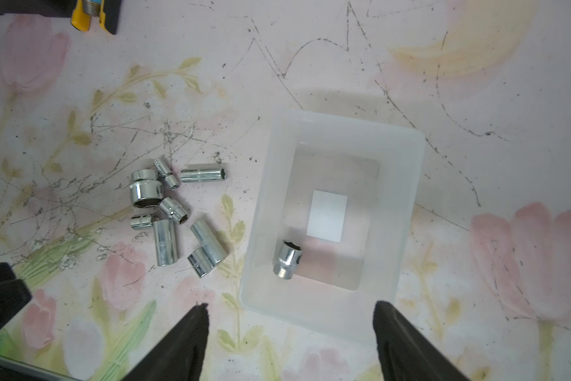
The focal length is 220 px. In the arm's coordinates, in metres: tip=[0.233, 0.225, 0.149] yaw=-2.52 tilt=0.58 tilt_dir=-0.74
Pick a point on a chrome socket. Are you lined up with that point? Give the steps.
Chrome socket: at (165, 171)
Where the gripper would land: (307, 257)
Gap right in the image ≈ -0.160 m
Gap up in the image ≈ 0.085 m
Image right, in the arm's axes = (cos(yaw), sin(yaw)) = (cos(-2.52), sin(-2.52)) = (-0.813, -0.582)
Image up, in the arm's axes = (-sin(yaw), cos(yaw)) = (0.582, -0.813)
Move = gap right × image right + gap up × image up = -0.160 × (-0.813, -0.582) + 0.085 × (0.582, -0.813) = (0.180, 0.024) m
New position = tip + move = (0.233, 0.225) + (0.180, 0.024) = (0.413, 0.249) m
Distance to move = √(0.180² + 0.024²) = 0.182 m
Lined up (within 0.02 m)? 0.182 ≥ 0.02, so no
